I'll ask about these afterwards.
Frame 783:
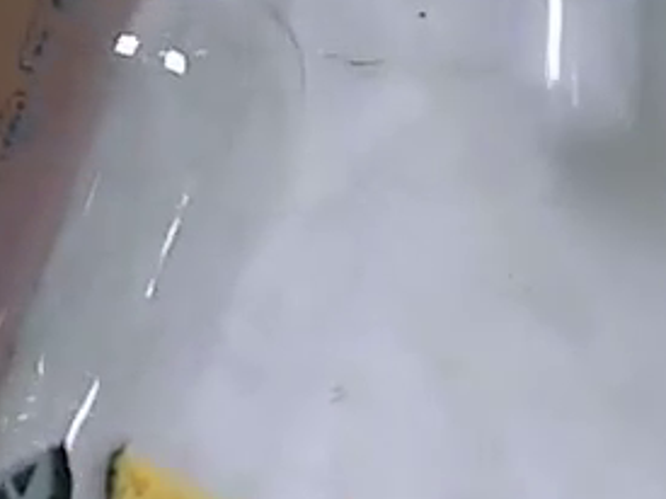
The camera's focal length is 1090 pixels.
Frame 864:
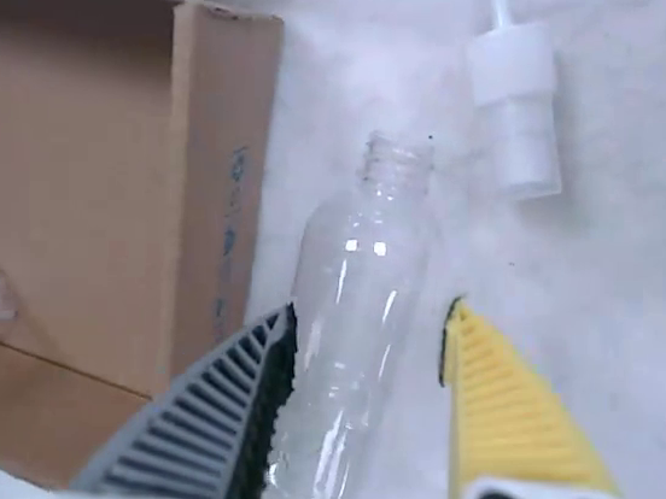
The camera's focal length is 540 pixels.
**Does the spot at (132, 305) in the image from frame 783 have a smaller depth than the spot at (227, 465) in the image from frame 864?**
No

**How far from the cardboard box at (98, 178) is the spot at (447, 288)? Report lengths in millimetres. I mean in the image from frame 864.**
148

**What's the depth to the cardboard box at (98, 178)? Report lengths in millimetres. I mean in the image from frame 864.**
226

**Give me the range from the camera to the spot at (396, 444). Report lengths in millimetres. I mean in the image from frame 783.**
214

